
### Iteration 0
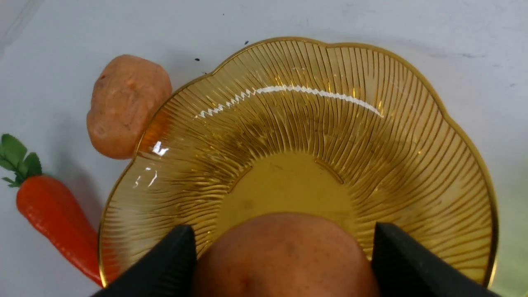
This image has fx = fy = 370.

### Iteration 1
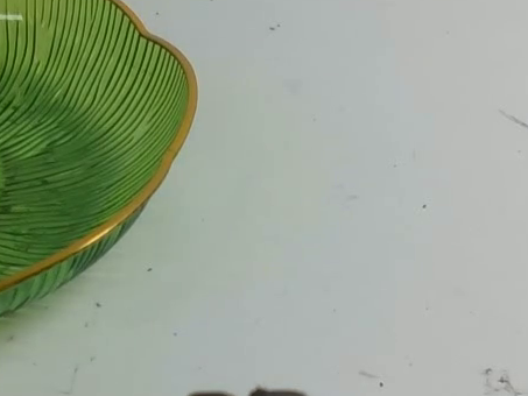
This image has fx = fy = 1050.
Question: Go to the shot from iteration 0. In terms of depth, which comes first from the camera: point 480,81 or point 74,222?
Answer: point 480,81

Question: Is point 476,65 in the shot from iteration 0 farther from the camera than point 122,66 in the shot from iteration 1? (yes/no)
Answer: No

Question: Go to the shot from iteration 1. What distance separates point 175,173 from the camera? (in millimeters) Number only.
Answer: 381

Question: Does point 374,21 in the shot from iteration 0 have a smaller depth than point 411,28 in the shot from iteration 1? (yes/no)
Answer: Yes

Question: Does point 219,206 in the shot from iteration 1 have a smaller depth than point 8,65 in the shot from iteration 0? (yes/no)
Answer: Yes

